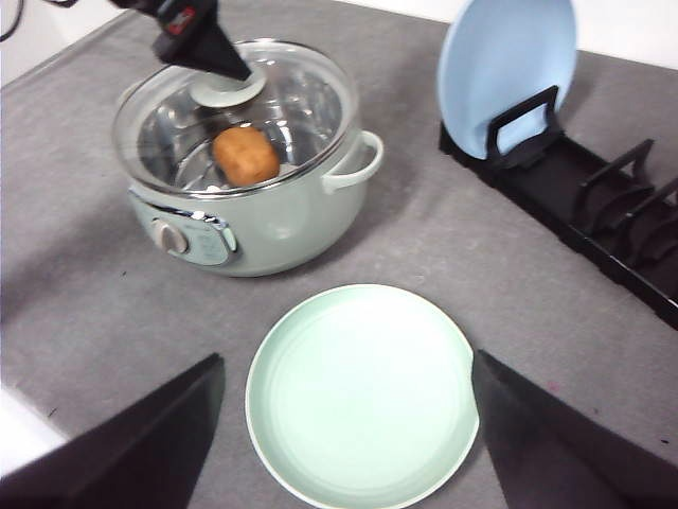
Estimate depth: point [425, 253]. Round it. Approximately 52cm.
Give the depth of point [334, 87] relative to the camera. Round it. I'd estimate 50cm.
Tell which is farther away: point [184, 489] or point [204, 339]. The farther one is point [204, 339].
